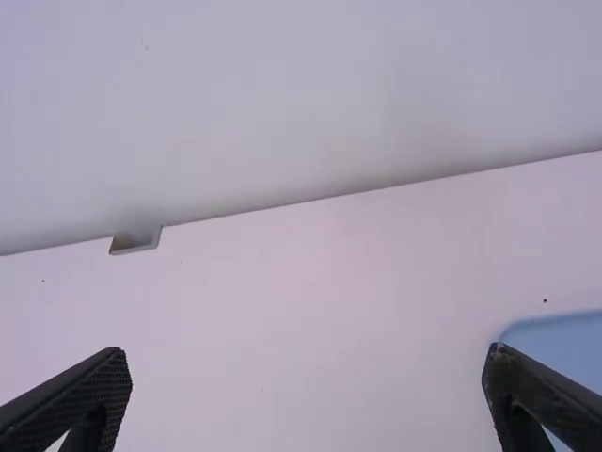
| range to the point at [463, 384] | 11.1 inches. |
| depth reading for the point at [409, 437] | 10.5 inches. |
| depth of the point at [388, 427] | 10.8 inches. |
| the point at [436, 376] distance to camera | 11.4 inches. |
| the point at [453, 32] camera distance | 12.3 inches. |
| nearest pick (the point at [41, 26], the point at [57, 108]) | The point at [41, 26]. |
